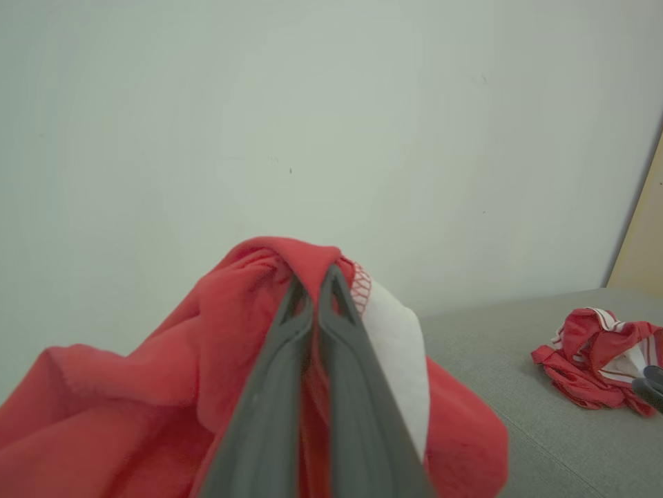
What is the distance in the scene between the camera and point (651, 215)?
1.024 metres

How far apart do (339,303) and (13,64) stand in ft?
1.828

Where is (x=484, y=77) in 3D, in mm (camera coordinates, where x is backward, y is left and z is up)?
(-742, -330, 372)

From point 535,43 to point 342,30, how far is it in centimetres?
49.0

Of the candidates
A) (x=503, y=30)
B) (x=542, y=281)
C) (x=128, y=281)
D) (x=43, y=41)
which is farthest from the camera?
(x=542, y=281)

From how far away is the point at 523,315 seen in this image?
0.751 m

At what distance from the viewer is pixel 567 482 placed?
38.8 cm

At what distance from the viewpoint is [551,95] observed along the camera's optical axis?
0.848 m

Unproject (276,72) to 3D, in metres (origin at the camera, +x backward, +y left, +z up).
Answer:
(-0.546, 0.090, 0.288)

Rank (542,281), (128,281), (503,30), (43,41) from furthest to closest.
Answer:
(542,281), (503,30), (128,281), (43,41)

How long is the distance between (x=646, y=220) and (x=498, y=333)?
0.796m

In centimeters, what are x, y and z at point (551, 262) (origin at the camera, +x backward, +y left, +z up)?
(-110.8, -71.3, -4.3)

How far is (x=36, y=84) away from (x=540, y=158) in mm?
1069

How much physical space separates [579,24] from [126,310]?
3.803ft

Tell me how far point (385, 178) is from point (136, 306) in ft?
1.758

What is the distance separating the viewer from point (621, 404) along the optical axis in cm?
46.6

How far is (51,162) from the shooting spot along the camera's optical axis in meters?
0.437

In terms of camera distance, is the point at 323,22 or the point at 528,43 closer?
the point at 323,22

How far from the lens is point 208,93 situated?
507mm

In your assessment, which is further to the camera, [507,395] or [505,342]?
[505,342]

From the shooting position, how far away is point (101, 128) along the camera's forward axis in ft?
1.492

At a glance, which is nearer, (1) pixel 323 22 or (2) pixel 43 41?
(2) pixel 43 41

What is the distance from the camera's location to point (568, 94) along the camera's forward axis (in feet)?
2.856
